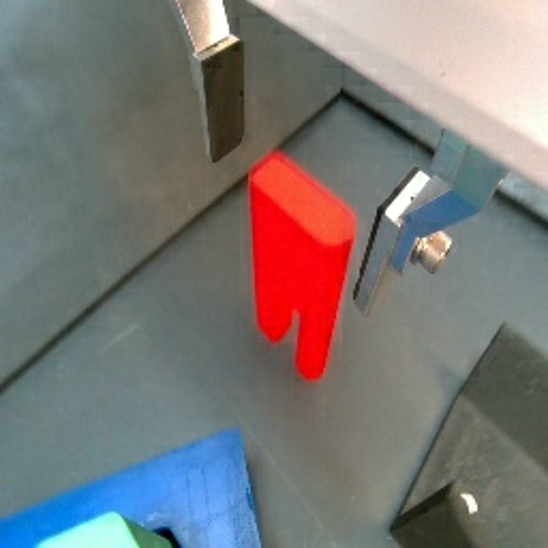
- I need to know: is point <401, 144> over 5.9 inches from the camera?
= Yes.
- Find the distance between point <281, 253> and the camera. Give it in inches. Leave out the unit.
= 6.5
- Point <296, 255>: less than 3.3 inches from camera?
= No.
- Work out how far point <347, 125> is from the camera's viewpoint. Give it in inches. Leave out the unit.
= 13.3
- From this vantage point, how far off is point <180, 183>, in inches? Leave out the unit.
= 10.4
